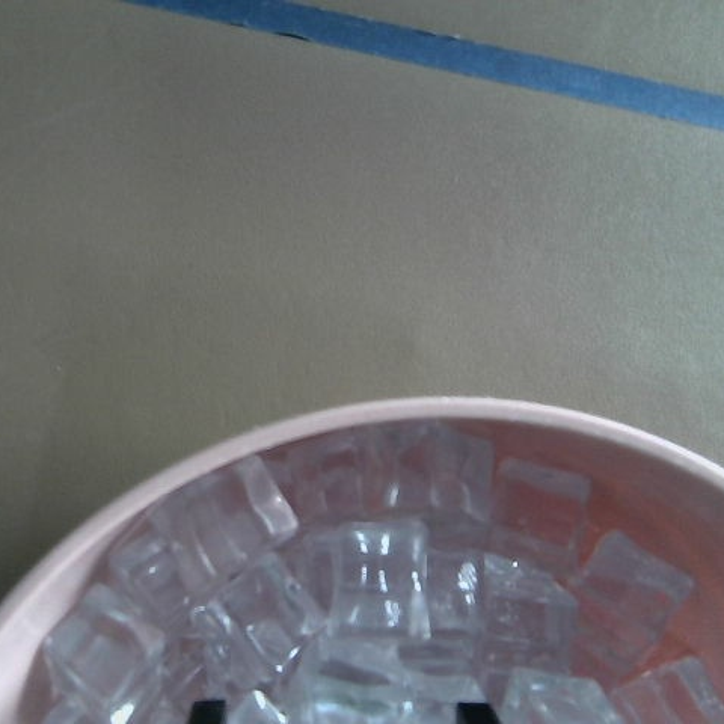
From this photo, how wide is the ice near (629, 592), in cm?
About 2.6 cm.
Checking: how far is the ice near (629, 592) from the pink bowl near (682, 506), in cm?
About 3.8 cm.
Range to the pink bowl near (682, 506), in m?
About 0.148 m.
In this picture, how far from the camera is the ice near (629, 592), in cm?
About 17.5 cm.
